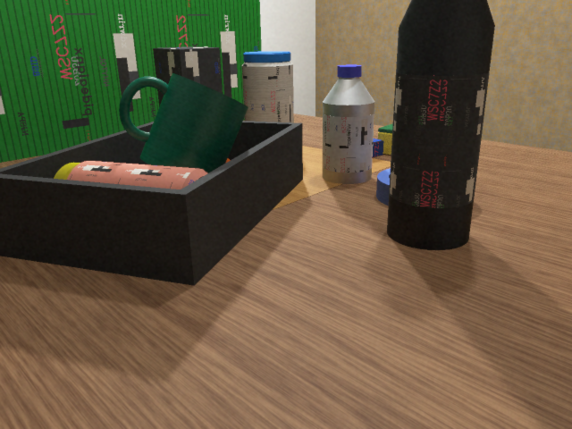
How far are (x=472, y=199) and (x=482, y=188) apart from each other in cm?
18.3

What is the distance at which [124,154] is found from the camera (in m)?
0.587

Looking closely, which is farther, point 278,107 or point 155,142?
point 278,107

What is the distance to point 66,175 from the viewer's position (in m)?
0.455

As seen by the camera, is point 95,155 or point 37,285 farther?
point 95,155

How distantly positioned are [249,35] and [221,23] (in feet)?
0.289

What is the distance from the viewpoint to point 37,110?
881 mm

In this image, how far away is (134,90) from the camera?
475 mm

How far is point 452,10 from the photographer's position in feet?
1.210

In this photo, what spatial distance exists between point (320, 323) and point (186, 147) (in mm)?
231

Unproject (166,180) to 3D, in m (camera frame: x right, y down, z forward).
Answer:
(-0.103, -0.029, 0.420)

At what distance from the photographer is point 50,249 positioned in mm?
417

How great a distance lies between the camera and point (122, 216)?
1.245 ft

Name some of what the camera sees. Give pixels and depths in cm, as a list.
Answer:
- jar [268, 86]: 77.4 cm
- bottle [348, 129]: 59.9 cm
- mug [186, 123]: 46.7 cm

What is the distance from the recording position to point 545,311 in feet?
1.106

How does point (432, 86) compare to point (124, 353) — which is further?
point (432, 86)

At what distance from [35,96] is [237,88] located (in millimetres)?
464

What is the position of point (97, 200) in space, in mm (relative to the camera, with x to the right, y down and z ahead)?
(-148, -11, 382)
